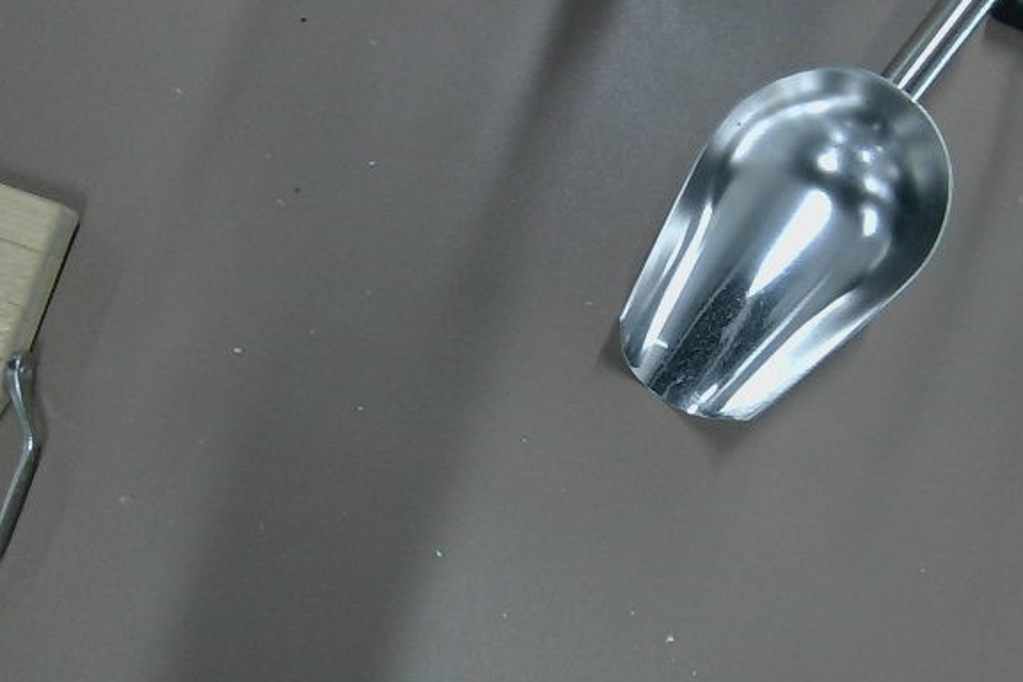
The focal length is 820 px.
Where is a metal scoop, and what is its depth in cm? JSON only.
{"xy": [807, 215], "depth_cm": 32.9}
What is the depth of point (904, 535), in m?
0.348
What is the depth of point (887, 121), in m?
0.315
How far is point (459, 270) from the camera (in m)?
0.344
